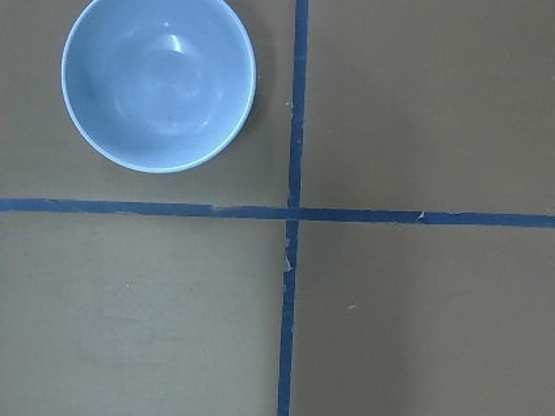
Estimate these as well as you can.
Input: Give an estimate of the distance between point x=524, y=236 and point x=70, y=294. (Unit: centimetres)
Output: 36.8 cm
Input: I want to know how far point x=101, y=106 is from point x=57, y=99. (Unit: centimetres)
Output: 5.1 cm
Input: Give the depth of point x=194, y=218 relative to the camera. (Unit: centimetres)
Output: 48.6 cm
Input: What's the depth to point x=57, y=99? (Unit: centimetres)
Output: 47.6 cm
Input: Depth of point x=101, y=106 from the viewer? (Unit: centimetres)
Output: 45.1 cm
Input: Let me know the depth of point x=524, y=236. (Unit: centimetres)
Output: 49.6 cm
